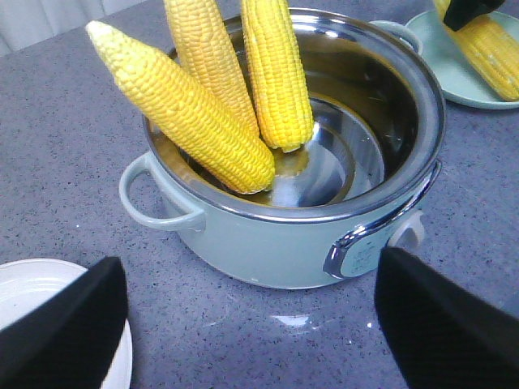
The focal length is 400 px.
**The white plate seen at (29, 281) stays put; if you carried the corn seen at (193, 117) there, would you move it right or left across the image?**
Left.

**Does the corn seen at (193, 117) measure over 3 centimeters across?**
Yes.

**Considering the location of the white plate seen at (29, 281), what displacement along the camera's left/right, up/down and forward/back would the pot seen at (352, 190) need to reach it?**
Left by 29.8 centimeters / down by 8.1 centimeters / back by 3.6 centimeters.

